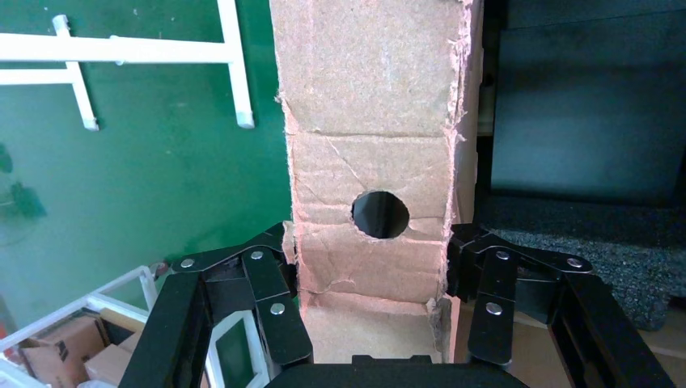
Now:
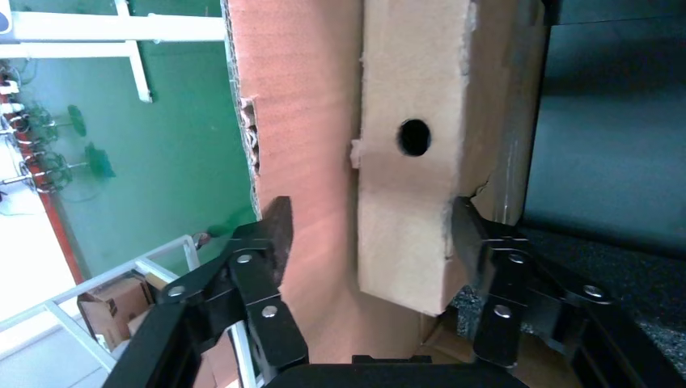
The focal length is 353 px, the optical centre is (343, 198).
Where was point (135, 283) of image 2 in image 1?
[88, 321]
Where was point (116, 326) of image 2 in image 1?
[68, 371]
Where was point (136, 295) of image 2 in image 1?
[90, 335]
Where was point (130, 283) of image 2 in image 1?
[82, 322]
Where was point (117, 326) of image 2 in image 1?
[68, 371]
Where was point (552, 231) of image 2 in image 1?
[516, 191]
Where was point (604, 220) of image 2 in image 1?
[554, 175]
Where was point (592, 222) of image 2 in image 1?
[545, 179]
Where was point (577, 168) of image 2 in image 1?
[530, 137]
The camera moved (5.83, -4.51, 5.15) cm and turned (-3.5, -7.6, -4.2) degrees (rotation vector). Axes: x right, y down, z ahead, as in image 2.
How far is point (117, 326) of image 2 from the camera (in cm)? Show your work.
Match in image 1: (68, 371)
Lens distortion: small
With the camera's turn undone = (68, 371) rotated by (3.5, 7.6, 4.2) degrees = (132, 315)
Disparity in x = 132 - 117 = 15 px
Pixels from centre = 132 - 343 = -211 px
Depth = (focal length × move right - pixels from centre × move ahead) / disparity = (353 × 5.83 - (-211) × 5.15) / 15 = (2057.99 - (-1086.65)) / 15 = 3144.64 / 15 = 209.6 cm
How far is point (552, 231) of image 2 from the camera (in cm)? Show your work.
Match in image 1: (516, 191)
Lens distortion: small
With the camera's turn undone = (516, 191) rotated by (3.5, 7.6, 4.2) degrees = (580, 184)
Disparity in y = 184 - 231 = -47 px
Pixels from centre = 184 - 198 = -14 px
Depth = (focal length × move down - pixels from centre × move ahead) / disparity = (353 × (-4.51) - (-14) × 5.15) / (-47) = (-1592.03 - (-72.1)) / (-47) = -1519.93 / (-47) = 32.3 cm
